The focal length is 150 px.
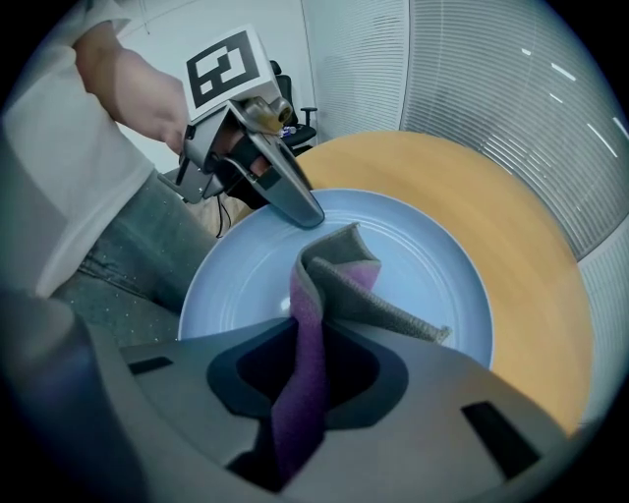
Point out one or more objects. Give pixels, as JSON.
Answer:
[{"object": "grey-purple cloth", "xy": [338, 260]}]

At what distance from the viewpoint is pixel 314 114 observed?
1.295 metres

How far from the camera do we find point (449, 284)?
0.108 metres

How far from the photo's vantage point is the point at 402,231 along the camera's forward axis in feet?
0.455

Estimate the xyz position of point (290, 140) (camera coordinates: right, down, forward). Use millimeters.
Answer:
(-202, -948, 1138)

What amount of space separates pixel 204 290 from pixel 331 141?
40.2 cm

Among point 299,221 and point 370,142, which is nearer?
point 299,221

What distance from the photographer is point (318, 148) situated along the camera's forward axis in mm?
309

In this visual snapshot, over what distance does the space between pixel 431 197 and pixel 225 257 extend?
28.6 centimetres

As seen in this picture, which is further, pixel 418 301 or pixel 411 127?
pixel 411 127

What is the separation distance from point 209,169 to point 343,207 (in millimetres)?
138

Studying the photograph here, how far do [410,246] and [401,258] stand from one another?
1.7 cm

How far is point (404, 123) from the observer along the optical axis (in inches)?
23.57

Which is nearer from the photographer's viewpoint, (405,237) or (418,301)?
(418,301)

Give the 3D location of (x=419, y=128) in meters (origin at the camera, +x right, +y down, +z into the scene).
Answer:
(0.557, -0.629, 0.548)

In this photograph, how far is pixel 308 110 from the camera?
1.138 metres

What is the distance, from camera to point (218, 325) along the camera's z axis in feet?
0.369

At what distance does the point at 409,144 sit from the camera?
29.0 cm
